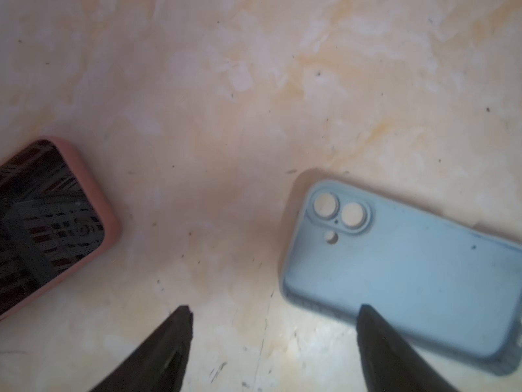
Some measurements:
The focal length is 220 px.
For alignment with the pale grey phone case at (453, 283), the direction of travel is right.
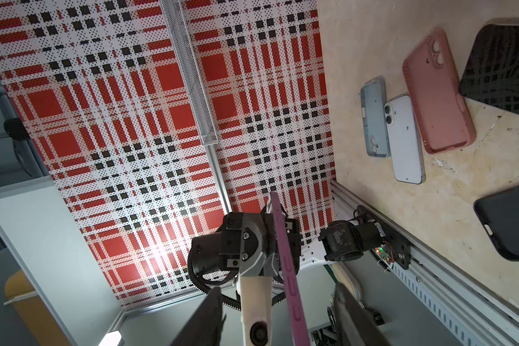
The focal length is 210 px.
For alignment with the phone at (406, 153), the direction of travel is right.
